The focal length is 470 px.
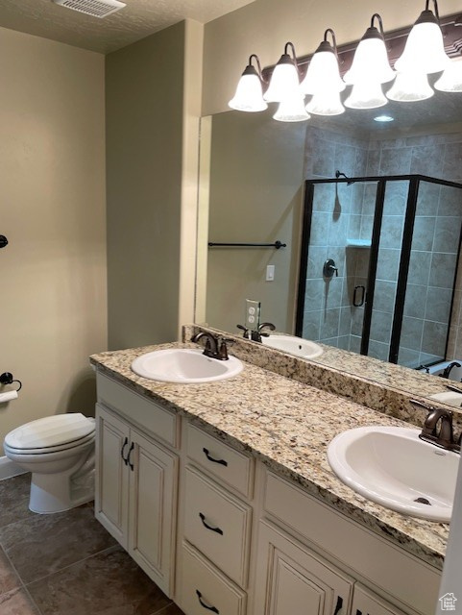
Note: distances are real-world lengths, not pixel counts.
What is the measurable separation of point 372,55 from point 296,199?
2.03 ft

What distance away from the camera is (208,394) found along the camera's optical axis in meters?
1.70

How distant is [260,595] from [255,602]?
45 millimetres

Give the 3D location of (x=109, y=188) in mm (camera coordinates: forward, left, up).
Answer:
(2795, 724, 709)

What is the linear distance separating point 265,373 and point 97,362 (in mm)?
731

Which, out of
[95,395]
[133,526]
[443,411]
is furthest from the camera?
[95,395]

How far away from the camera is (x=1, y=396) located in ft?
8.40

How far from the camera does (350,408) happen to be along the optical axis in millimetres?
1614

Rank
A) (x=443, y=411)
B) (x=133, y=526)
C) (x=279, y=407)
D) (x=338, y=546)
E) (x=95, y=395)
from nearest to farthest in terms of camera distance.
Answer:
(x=338, y=546), (x=443, y=411), (x=279, y=407), (x=133, y=526), (x=95, y=395)

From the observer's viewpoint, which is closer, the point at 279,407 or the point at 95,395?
the point at 279,407

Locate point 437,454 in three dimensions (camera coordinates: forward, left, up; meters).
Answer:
(1.29, -0.57, -0.41)

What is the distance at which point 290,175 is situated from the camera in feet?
6.59

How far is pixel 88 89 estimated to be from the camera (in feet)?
8.80

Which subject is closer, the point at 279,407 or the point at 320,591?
the point at 320,591

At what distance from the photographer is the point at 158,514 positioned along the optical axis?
1.76m

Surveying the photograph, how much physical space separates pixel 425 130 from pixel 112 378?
150cm

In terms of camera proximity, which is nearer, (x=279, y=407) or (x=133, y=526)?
(x=279, y=407)

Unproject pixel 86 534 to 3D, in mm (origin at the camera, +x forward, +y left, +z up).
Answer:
(2266, 698, -1101)

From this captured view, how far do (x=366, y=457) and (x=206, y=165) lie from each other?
1.58 metres

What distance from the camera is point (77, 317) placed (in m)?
2.86

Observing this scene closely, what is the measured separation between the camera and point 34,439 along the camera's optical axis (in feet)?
7.55

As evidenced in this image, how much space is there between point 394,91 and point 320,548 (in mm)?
1444

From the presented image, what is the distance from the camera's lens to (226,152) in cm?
229
